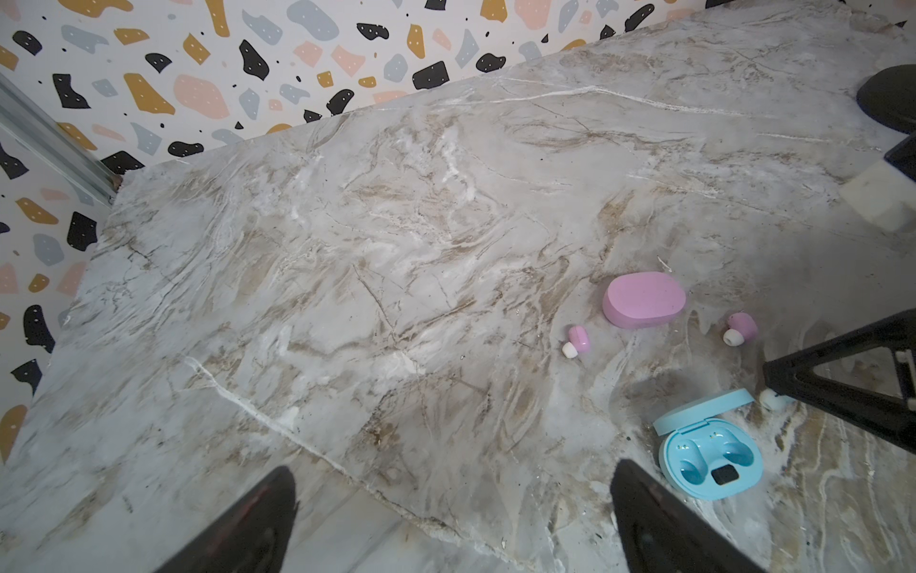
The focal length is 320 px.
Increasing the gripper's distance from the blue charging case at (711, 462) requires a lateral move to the left.
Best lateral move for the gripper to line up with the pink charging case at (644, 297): right.
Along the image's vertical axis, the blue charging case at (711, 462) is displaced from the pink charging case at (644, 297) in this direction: down.
